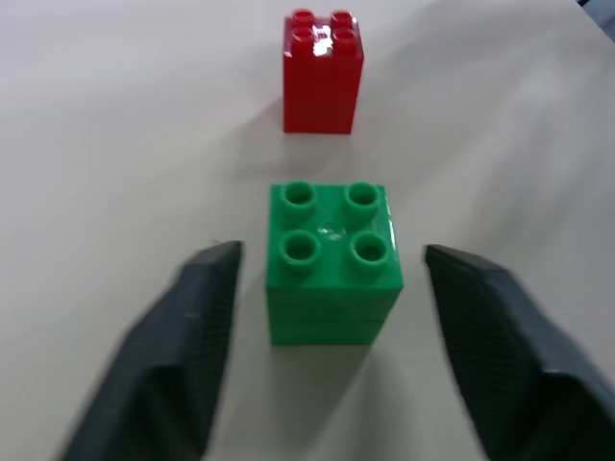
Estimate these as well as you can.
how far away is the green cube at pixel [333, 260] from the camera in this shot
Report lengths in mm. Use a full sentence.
The depth of the green cube at pixel [333, 260] is 91 mm.
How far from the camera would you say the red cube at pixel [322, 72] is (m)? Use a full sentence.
Relative to the camera, the red cube at pixel [322, 72] sits at a depth of 0.159 m.
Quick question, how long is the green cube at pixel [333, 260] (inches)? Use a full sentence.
The overall length of the green cube at pixel [333, 260] works out to 1.9 in.
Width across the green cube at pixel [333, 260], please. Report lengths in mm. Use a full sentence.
A gripper closing on the green cube at pixel [333, 260] needs an opening of about 32 mm.
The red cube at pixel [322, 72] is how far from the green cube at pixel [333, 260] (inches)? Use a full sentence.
The distance separating the green cube at pixel [333, 260] and the red cube at pixel [322, 72] is roughly 4.0 in.
